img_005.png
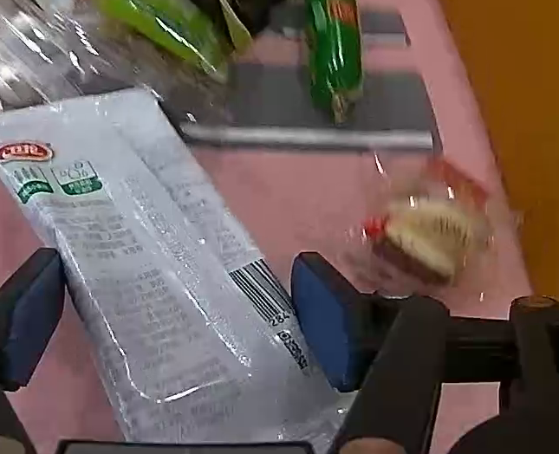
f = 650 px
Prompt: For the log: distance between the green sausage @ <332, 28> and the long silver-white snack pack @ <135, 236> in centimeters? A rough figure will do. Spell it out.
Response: thirteen centimetres

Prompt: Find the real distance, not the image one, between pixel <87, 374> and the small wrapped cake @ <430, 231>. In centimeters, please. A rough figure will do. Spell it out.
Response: eleven centimetres

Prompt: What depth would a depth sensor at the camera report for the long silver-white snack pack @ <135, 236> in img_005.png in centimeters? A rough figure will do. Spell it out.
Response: fifteen centimetres

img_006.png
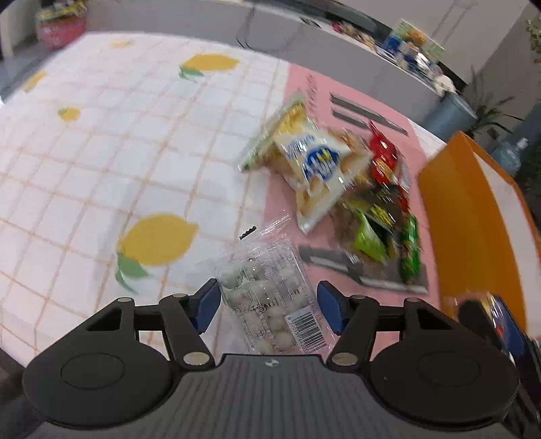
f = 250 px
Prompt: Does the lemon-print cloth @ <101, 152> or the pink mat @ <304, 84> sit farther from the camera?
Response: the pink mat

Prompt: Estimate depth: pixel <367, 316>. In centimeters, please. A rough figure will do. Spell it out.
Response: eight centimetres

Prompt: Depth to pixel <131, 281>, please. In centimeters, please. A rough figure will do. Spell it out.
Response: eighteen centimetres

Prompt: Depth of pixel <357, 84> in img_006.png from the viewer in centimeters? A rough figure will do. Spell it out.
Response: one hundred twenty-eight centimetres

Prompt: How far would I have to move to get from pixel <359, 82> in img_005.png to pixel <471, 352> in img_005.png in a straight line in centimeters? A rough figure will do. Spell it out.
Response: sixteen centimetres

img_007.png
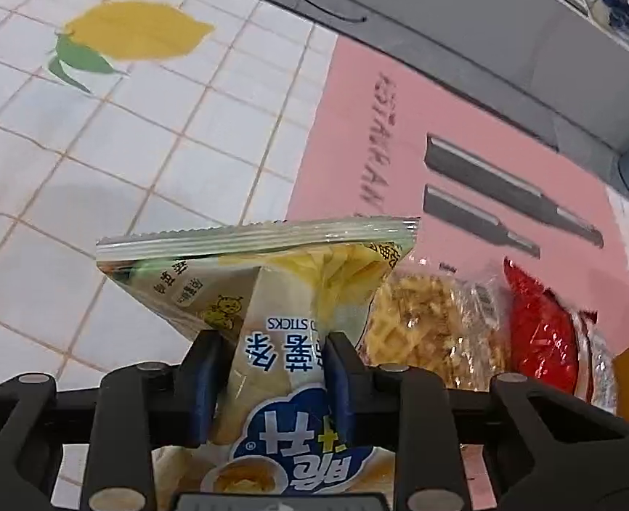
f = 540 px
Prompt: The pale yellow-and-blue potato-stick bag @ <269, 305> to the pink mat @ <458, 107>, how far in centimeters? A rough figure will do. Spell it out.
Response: thirty-five centimetres

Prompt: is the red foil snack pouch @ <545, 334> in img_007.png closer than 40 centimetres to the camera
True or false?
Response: true

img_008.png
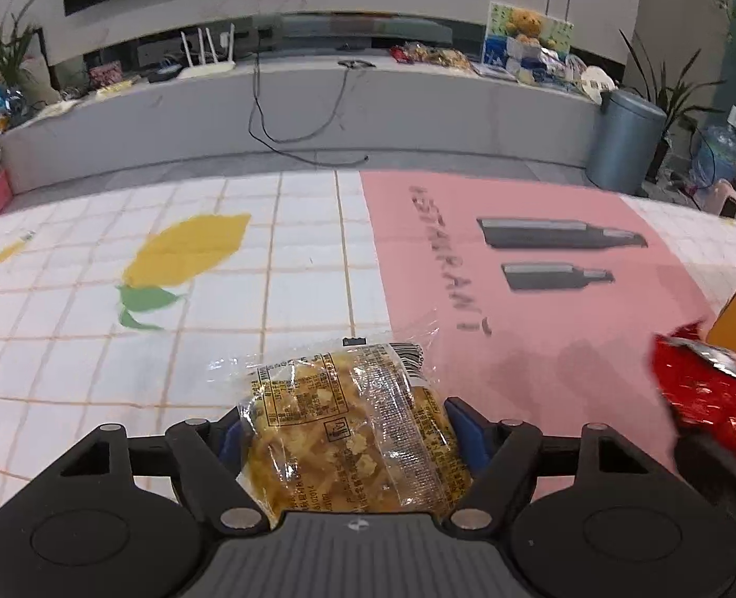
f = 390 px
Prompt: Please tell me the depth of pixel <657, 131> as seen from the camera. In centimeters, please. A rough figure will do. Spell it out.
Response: one hundred three centimetres

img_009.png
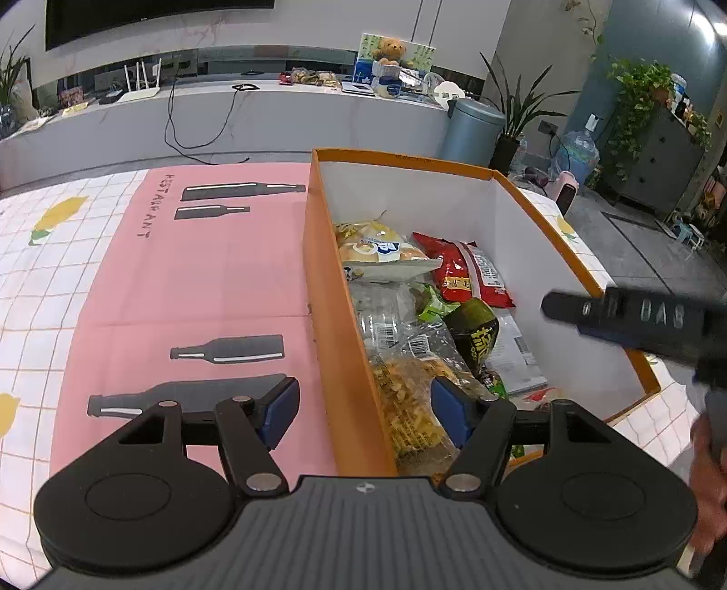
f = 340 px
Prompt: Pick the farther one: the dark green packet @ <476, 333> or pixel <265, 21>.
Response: pixel <265, 21>

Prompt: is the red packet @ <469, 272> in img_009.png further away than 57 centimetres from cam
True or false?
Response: false

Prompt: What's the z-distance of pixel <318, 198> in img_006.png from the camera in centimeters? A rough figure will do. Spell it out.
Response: twenty-three centimetres

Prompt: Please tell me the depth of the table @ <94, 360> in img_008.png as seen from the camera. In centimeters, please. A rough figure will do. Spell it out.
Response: eighteen centimetres

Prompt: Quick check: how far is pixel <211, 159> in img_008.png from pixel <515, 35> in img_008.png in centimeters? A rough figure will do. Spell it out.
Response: one hundred twenty-two centimetres

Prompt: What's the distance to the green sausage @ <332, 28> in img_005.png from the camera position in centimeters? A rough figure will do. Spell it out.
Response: twenty-four centimetres

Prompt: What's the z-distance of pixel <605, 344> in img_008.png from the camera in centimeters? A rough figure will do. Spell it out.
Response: twenty-one centimetres

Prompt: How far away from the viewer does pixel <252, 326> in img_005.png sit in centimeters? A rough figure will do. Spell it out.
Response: fifteen centimetres

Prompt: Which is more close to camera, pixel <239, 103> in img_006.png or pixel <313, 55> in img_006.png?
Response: pixel <239, 103> in img_006.png

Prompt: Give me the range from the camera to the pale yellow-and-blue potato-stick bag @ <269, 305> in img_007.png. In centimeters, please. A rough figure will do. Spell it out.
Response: thirteen centimetres

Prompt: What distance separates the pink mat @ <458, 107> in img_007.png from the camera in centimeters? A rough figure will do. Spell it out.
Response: forty-two centimetres

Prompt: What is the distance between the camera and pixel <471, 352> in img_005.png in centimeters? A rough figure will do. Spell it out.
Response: ten centimetres

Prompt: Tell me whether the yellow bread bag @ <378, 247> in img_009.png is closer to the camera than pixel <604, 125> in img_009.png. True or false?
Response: true

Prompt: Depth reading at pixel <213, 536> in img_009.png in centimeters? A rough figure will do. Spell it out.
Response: four centimetres

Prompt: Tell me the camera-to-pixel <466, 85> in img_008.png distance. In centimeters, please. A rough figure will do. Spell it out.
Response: one hundred fourteen centimetres

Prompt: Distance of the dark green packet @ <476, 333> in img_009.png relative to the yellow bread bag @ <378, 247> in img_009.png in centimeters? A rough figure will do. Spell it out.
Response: twelve centimetres

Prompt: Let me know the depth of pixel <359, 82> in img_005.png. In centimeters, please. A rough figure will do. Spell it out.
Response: twenty-four centimetres

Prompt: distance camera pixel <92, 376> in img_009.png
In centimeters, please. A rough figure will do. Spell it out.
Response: twenty-one centimetres

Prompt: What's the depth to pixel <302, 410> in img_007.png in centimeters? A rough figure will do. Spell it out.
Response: twelve centimetres

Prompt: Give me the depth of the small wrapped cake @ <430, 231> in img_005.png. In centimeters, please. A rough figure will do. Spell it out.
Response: twenty centimetres

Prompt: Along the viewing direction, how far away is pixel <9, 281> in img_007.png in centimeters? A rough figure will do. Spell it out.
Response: twenty-one centimetres

